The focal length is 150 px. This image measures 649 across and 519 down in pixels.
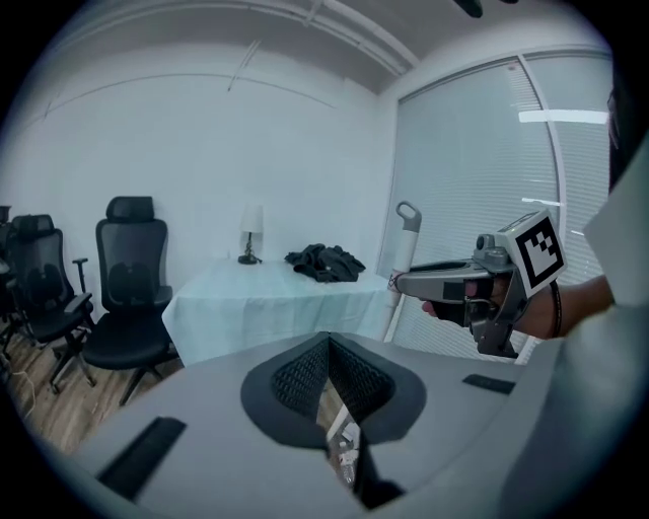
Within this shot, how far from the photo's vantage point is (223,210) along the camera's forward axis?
0.88 m

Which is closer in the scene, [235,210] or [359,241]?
[235,210]

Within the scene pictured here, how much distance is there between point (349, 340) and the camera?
9.6cm

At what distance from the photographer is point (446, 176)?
2.401 ft

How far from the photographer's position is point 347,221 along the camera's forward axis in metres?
1.31

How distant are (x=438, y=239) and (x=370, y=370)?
39.27 inches

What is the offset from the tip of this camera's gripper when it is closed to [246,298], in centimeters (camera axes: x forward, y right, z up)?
(41.3, -30.4, -10.1)

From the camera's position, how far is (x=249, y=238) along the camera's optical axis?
930 mm

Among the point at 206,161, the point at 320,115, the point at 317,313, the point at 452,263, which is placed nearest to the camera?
the point at 452,263

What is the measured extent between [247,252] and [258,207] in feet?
0.99

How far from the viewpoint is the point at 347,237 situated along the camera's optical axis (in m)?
1.34

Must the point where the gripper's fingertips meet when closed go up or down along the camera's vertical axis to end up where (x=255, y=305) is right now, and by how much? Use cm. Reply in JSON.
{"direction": "down", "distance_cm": 13.2}

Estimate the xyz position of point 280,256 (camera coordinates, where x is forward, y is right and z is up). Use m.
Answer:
(1.130, -0.348, 0.002)

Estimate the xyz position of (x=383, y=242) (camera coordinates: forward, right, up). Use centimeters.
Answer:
(118.8, 46.3, 11.7)

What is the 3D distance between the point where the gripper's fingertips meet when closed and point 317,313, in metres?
0.61

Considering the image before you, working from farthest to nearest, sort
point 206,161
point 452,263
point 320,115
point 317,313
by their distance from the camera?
1. point 320,115
2. point 206,161
3. point 317,313
4. point 452,263

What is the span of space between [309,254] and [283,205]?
16.67 inches

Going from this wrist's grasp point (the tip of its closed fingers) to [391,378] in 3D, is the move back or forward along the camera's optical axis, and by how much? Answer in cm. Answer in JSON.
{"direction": "back", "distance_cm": 5.9}

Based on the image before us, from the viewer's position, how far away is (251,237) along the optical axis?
100.9 centimetres

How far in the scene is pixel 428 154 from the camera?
0.82m

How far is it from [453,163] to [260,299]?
126.4 centimetres

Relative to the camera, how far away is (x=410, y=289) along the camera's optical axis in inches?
6.48

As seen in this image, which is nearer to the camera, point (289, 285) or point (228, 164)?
point (289, 285)

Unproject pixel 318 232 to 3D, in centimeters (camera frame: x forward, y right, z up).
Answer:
(122.2, -6.0, 19.9)

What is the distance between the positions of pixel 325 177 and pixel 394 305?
1.19 metres

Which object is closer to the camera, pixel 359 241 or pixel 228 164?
pixel 228 164

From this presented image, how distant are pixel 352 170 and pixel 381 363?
142.8 cm
